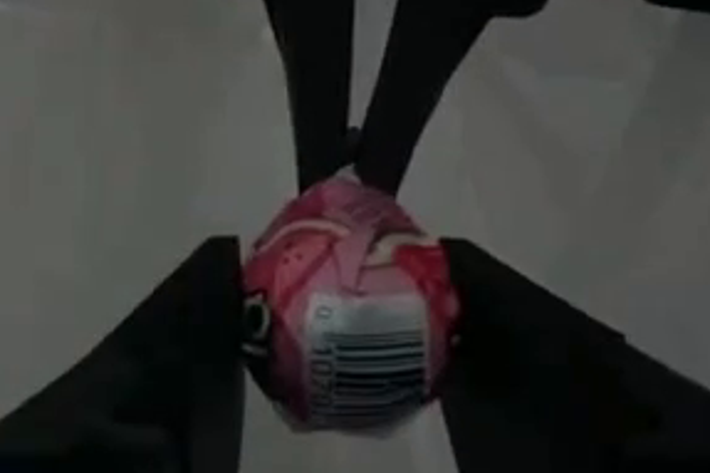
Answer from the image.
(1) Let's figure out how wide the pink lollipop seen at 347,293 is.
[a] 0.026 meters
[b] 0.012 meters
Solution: [a]
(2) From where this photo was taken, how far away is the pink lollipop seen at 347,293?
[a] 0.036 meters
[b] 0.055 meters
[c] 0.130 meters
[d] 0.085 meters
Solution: [d]
